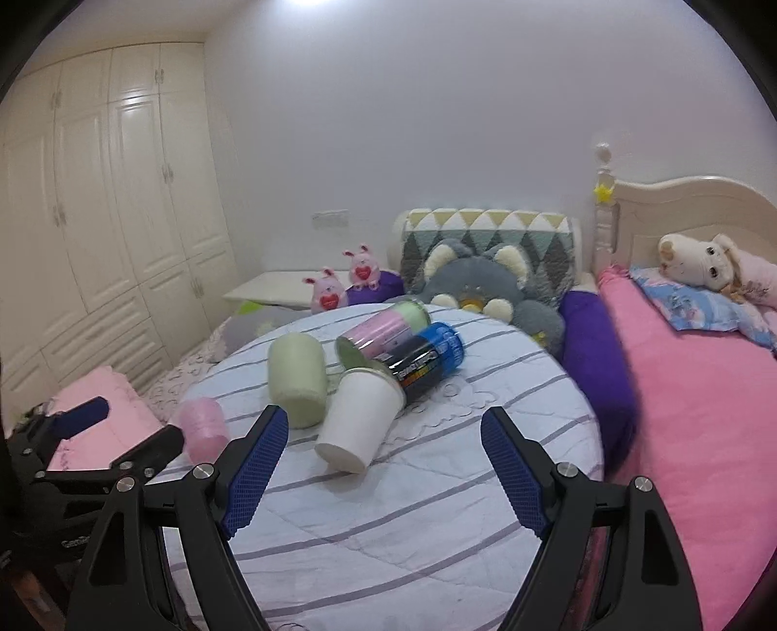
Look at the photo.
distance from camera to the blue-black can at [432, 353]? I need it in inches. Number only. 13.1
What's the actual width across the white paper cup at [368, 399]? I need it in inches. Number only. 2.4
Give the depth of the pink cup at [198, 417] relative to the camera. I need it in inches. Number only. 10.8
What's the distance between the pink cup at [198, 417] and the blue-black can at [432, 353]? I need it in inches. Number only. 10.8
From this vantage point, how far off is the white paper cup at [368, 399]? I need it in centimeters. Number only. 27.7
